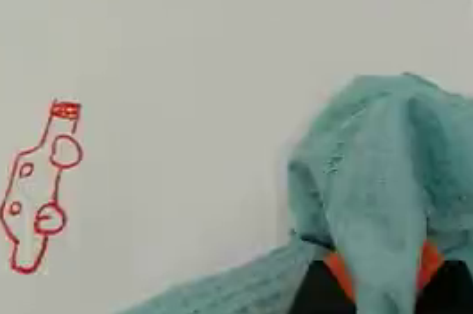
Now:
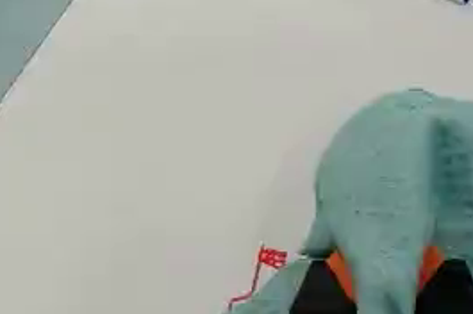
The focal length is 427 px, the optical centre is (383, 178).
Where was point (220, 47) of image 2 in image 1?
out of view
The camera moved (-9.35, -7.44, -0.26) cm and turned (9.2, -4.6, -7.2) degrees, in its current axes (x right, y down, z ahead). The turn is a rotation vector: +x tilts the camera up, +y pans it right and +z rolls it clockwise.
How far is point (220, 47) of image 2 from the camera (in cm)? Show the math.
In image 1: out of view, so can't triangulate
Estimated depth ~ 41.6 cm
